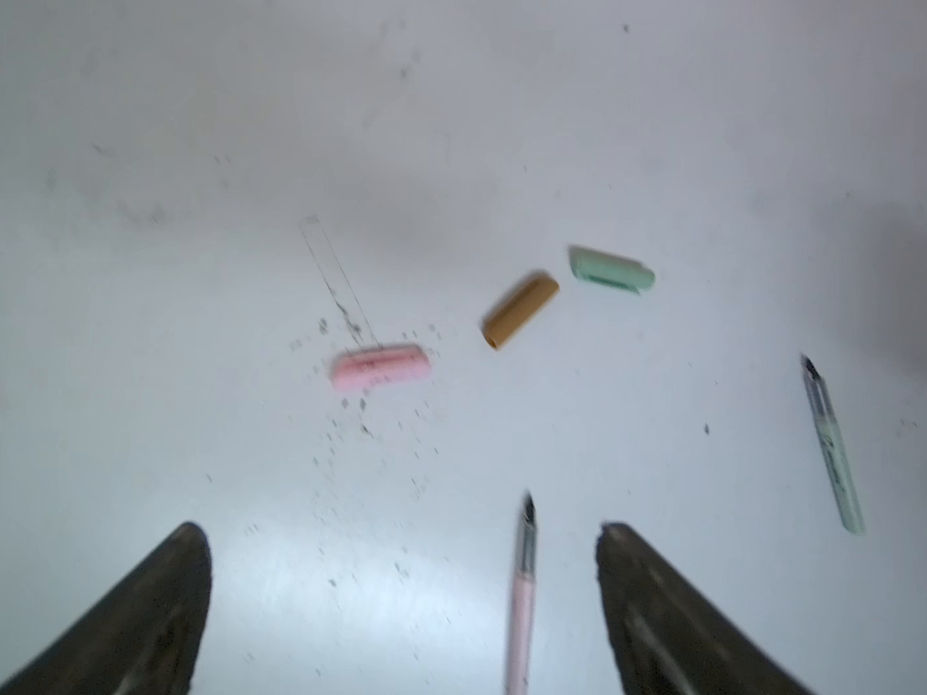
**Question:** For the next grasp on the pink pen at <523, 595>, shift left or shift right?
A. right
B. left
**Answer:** A

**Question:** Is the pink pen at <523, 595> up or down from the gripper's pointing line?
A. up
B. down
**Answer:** B

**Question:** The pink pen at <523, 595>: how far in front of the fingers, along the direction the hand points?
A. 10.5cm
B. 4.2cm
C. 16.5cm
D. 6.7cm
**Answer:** A

